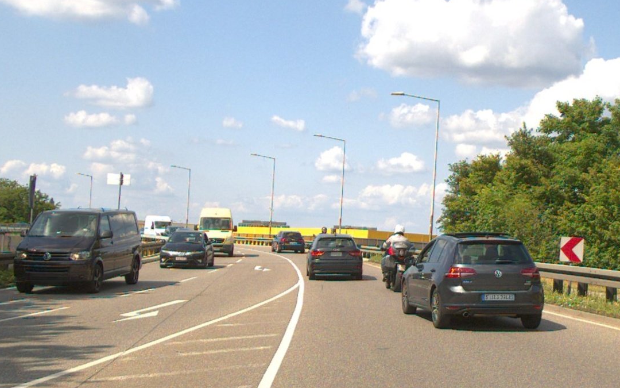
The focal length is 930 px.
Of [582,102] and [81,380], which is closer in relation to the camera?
[81,380]

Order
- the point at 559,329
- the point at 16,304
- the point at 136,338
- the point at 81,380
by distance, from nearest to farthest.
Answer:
the point at 81,380
the point at 136,338
the point at 559,329
the point at 16,304

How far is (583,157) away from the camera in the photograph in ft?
147

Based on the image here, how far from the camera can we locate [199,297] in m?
21.5

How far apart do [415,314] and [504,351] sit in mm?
4907

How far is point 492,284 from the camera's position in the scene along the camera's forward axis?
13.7m

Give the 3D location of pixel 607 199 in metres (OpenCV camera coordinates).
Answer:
(11.55, 0.19, 35.31)

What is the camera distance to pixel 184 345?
41.0ft

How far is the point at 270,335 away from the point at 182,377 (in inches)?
152

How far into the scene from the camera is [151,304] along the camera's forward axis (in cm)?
1928

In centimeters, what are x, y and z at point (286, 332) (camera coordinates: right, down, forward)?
(-36, 199, 1400)

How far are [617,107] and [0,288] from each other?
1372 inches

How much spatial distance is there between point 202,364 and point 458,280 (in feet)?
15.6

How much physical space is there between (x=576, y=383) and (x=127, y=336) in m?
6.82

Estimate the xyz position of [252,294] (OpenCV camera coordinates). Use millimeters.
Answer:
(-1391, 2327, 22619)

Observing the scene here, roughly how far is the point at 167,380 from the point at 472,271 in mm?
5808

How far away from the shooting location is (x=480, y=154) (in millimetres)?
47229

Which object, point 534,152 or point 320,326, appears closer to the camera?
point 320,326

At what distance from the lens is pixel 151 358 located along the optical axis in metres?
11.2

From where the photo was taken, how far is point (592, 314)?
16.5 meters

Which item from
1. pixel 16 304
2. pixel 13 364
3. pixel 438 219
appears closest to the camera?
pixel 13 364

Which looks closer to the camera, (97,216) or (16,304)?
(16,304)

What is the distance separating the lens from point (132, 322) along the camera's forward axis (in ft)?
50.3
